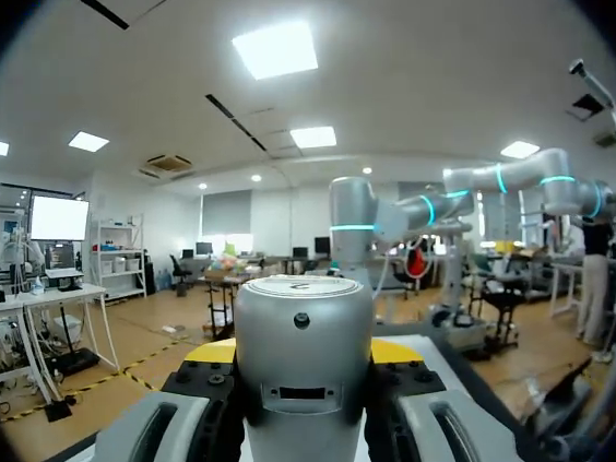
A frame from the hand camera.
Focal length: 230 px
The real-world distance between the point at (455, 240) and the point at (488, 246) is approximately 10.6ft.
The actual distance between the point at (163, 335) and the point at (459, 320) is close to 10.4ft.
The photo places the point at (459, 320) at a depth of 5.4ft.
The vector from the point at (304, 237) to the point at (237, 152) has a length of 8.1ft.
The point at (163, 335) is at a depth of 7.1ft.
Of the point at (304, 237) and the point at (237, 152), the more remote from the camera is the point at (304, 237).
